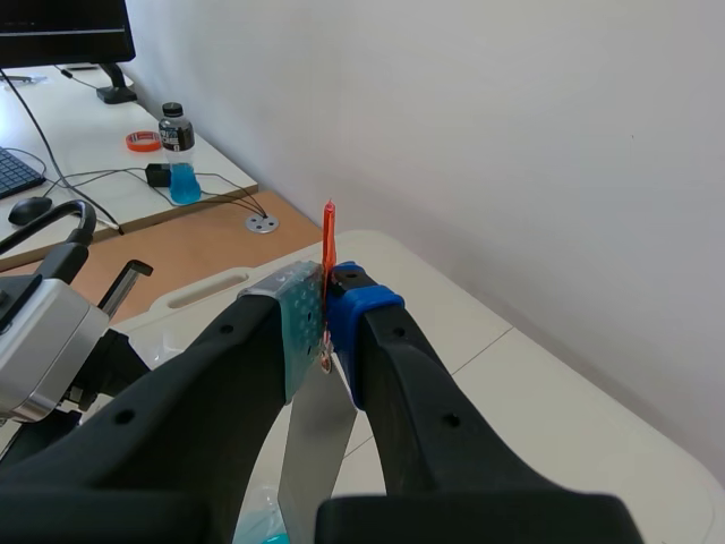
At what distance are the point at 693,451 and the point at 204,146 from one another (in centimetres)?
128.4

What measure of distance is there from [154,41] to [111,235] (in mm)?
730

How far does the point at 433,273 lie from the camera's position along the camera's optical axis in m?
0.626

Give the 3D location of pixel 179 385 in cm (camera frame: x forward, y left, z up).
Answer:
(7.0, 3.0, -1.9)

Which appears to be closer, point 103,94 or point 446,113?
point 446,113

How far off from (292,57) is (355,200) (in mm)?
313

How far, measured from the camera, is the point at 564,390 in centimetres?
49.9

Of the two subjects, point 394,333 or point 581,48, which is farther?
point 581,48

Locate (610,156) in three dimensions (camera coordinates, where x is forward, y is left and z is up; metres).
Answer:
(0.535, -0.294, 0.137)

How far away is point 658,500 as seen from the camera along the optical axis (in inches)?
16.30

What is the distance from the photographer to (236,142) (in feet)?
3.918

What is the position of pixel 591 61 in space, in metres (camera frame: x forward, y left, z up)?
(0.509, -0.259, 0.241)

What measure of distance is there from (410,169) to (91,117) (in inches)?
43.03

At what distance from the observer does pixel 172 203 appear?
40.62 inches

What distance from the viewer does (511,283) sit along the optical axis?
0.718 m

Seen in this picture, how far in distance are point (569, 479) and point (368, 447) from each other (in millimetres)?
194

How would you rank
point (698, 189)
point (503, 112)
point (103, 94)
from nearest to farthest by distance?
point (698, 189), point (503, 112), point (103, 94)

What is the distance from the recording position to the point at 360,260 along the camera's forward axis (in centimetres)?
62.8

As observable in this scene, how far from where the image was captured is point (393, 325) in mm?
95

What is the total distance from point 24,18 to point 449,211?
1.142 metres

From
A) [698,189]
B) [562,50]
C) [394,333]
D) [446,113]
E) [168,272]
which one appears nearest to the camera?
[394,333]

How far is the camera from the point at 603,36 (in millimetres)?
492

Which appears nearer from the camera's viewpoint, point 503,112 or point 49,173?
point 503,112
